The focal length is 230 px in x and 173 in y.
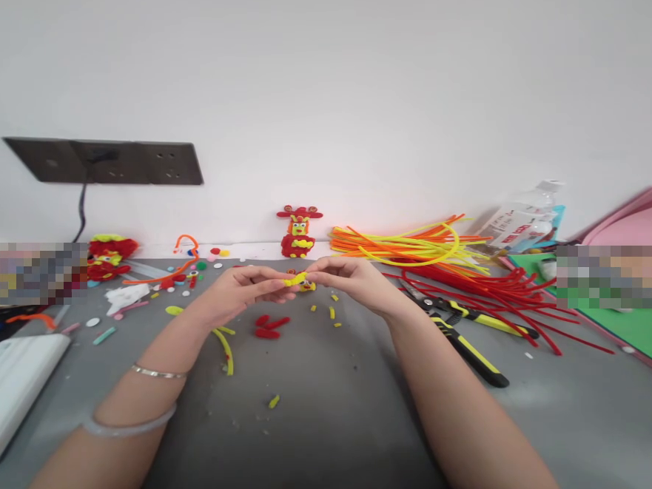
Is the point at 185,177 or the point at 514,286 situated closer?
the point at 185,177

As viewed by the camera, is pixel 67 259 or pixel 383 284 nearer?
pixel 383 284

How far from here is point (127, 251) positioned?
0.387 m

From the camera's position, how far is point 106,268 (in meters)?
0.342

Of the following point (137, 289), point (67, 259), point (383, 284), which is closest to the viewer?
point (383, 284)

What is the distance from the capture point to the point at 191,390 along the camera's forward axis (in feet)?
0.811

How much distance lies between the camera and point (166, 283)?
0.351 meters

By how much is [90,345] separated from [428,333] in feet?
1.363

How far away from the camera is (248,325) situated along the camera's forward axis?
0.316 meters

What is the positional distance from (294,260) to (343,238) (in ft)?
0.406

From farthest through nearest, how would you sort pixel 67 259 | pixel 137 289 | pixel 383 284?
pixel 67 259, pixel 137 289, pixel 383 284

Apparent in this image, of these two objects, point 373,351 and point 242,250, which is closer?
point 373,351

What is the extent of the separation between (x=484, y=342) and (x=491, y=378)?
0.063m

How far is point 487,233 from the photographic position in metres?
0.526

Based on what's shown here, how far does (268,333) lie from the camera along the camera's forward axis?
0.311 meters

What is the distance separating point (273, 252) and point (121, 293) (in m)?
0.266

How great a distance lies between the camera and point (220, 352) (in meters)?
0.281

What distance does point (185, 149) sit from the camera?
0.308 metres

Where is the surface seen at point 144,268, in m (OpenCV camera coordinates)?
(-0.343, 0.062, 0.391)

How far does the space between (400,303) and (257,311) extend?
203 millimetres

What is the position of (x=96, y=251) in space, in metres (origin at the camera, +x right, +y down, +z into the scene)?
(-0.417, 0.016, 0.362)

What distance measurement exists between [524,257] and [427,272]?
263 millimetres

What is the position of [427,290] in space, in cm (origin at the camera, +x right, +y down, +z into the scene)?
(16.5, 10.2, 41.8)
